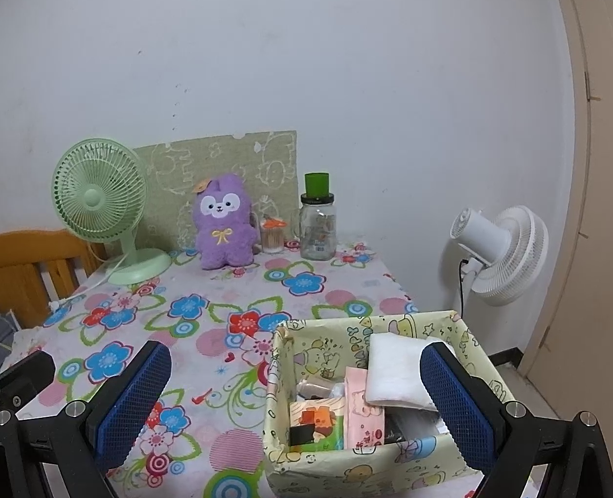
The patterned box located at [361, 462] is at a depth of 15.3 cm.
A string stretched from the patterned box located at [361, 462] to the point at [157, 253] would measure 67.3 cm.
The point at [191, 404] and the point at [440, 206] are 79.3 cm apart.
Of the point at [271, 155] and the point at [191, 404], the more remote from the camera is the point at [271, 155].
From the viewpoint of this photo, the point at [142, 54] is 55.4 cm away.
